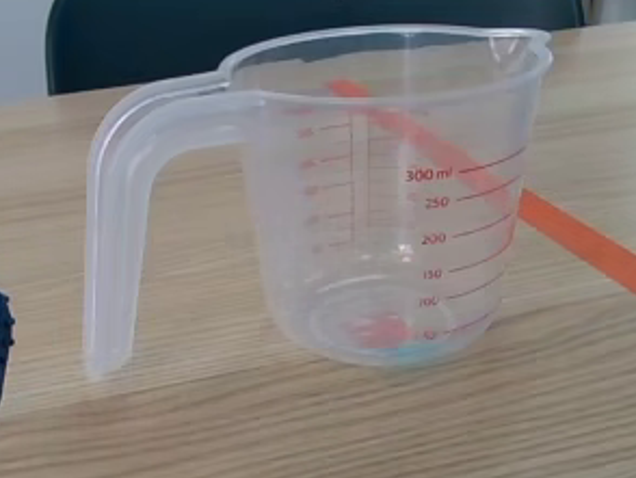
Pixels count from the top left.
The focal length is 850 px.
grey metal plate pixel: no grey metal plate in this image
dark chair (x, y): x=282, y=1
the spot at pixel x=394, y=338 z-depth: 25.6 centimeters
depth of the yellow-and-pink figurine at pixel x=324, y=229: not in the image
